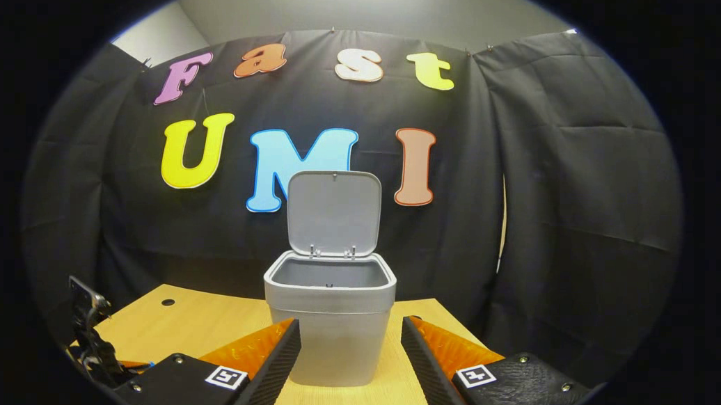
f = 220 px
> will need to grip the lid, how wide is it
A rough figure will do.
184 millimetres.
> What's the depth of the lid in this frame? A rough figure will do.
424 millimetres.
